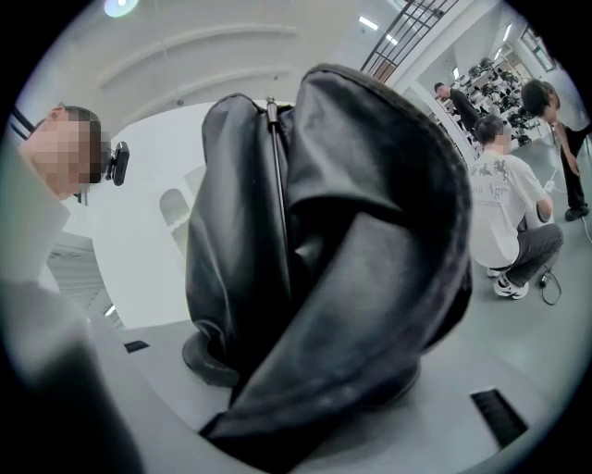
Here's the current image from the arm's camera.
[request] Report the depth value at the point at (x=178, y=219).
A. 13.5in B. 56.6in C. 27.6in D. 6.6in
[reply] C. 27.6in
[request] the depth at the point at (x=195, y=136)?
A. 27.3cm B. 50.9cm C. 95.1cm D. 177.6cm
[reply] C. 95.1cm
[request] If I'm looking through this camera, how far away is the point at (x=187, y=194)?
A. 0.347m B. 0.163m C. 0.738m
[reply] C. 0.738m
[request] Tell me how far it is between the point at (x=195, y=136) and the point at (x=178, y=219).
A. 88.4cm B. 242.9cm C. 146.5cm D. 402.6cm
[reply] A. 88.4cm
